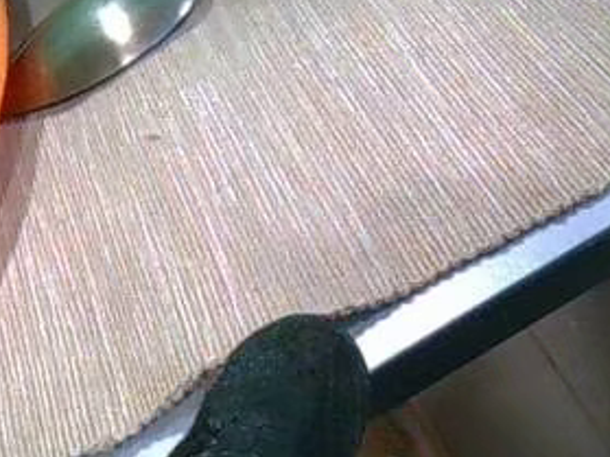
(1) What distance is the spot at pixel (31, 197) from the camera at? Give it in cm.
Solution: Approximately 22.5 cm.
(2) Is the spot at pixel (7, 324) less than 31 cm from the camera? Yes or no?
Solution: yes
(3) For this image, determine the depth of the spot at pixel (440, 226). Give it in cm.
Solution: The spot at pixel (440, 226) sits about 17.6 cm away.
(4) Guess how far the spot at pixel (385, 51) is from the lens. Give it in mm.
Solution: Close to 210 mm.
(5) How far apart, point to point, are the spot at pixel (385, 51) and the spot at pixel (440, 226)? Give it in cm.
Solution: I get 5.4 cm.
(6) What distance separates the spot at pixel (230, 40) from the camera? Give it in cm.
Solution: Somewhere near 23.2 cm.
